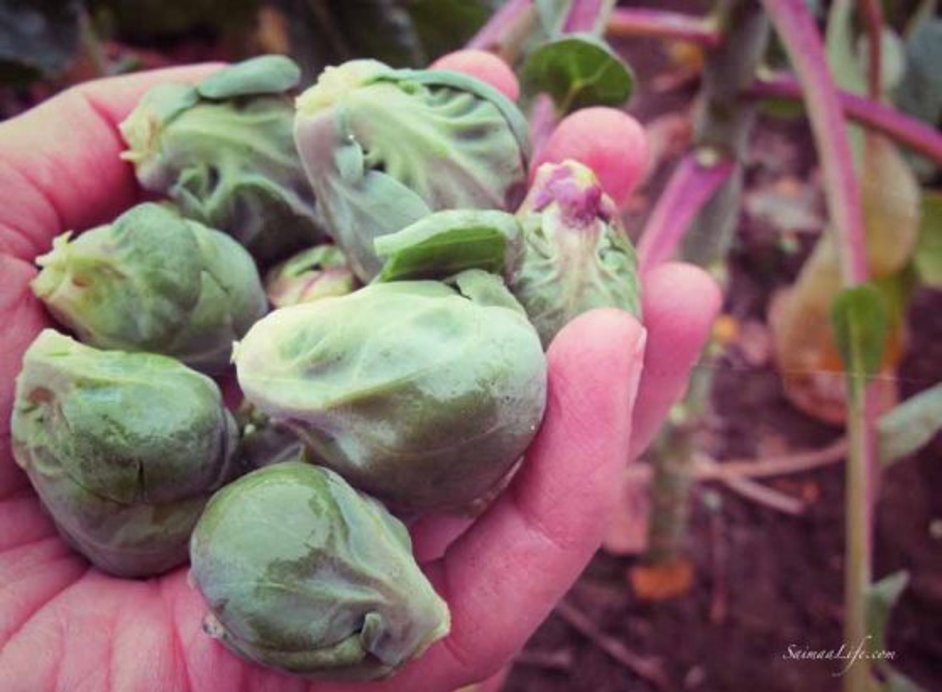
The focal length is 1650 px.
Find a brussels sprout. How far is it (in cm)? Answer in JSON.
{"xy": [406, 386], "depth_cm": 24.2}
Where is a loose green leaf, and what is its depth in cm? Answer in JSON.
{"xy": [449, 246], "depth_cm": 25.7}
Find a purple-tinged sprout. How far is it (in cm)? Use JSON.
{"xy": [572, 251], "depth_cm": 27.2}
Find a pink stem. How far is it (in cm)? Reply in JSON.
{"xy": [679, 207], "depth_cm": 34.2}
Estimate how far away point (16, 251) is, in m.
0.297
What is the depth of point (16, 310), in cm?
28.8
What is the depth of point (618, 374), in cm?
25.7
